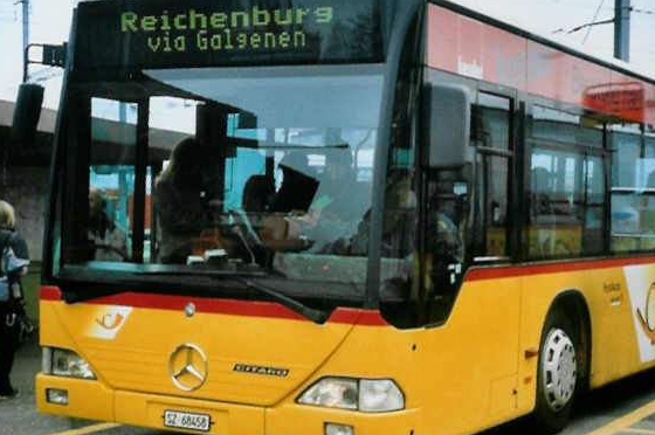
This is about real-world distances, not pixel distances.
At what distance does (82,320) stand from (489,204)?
263cm

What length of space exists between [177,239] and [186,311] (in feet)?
1.51

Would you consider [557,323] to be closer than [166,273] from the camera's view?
No

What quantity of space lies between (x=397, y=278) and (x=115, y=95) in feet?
7.38

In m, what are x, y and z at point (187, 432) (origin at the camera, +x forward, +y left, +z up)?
(6.74, 0.81, -1.24)

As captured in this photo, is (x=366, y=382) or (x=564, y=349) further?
(x=564, y=349)

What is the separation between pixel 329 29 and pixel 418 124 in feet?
2.47

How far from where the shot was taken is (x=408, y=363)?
6.30 meters

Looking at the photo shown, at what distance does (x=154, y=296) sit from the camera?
6.88 metres

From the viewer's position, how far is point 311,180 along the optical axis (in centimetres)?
651

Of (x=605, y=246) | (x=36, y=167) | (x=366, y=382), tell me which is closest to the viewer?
(x=366, y=382)

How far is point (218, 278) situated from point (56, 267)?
124 cm

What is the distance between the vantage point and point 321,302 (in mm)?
6360

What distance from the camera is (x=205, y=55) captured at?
693cm

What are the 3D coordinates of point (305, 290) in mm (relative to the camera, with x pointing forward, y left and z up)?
(6394, 119, -402)

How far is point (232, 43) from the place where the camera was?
22.4ft

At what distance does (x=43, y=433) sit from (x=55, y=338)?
1.61 metres

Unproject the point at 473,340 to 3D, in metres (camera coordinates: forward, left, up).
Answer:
(7.00, -0.88, -0.75)

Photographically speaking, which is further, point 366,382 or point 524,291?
point 524,291

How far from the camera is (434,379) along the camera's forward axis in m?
6.52

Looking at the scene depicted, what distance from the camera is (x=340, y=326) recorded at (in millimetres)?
6305

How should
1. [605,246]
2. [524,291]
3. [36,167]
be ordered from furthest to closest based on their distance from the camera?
[36,167], [605,246], [524,291]

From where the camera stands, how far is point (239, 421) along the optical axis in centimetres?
657
